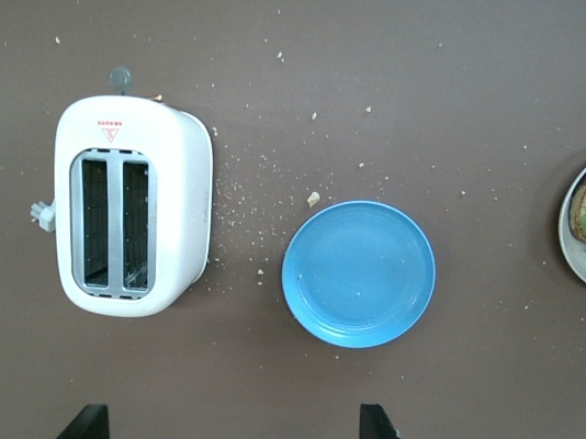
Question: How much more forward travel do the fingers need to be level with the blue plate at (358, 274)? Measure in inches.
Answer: 16.1 inches

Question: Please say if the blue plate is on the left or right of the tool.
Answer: right

